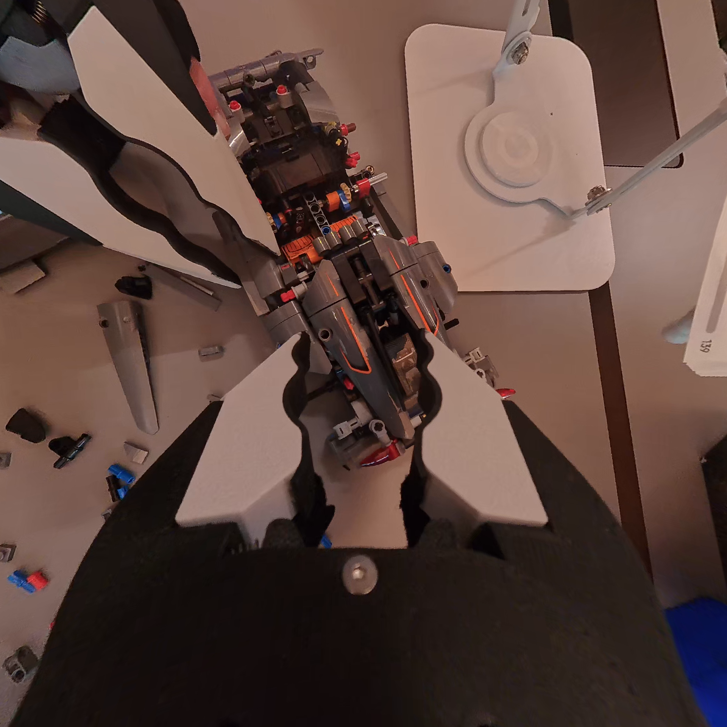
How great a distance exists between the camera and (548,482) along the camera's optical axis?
68 mm

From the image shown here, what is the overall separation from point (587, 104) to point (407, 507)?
0.37 metres

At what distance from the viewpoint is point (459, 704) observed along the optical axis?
3.8cm

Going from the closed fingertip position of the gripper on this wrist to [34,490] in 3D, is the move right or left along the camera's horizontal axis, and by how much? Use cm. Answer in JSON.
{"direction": "left", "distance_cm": 20.2}

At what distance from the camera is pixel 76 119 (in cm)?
12.1

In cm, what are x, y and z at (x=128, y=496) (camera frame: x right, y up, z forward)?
(-5.0, -2.8, 6.5)

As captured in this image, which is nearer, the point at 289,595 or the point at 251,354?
the point at 289,595

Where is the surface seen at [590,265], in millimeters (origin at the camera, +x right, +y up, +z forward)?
(187, 80, 250)

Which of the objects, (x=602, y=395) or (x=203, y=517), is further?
(x=602, y=395)

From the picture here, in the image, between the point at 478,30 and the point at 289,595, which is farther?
the point at 478,30

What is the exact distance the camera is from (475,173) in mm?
239

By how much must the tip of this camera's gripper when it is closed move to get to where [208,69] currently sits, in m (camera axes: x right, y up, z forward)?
(-0.116, 0.204, 0.074)

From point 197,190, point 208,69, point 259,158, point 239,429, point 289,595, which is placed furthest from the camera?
point 208,69

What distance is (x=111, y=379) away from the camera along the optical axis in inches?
7.82

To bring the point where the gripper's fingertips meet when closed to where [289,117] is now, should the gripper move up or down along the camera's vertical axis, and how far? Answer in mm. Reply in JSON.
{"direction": "up", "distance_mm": 138}

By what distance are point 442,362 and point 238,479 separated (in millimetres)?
74

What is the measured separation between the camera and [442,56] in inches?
9.88

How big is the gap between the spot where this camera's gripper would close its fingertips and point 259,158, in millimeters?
129

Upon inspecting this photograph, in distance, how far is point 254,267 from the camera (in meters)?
0.17

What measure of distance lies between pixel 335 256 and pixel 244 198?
0.167 feet

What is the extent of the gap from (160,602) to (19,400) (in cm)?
23.4

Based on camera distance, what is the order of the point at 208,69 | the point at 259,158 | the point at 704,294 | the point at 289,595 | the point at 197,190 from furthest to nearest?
the point at 208,69 > the point at 259,158 > the point at 197,190 > the point at 704,294 > the point at 289,595

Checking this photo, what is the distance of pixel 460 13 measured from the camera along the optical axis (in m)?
0.26

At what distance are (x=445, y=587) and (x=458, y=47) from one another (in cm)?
36.8

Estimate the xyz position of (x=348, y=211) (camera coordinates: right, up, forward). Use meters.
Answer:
(-0.010, 0.100, 0.200)

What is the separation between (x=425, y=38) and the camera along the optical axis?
250 millimetres

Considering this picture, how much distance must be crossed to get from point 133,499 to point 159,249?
0.413ft
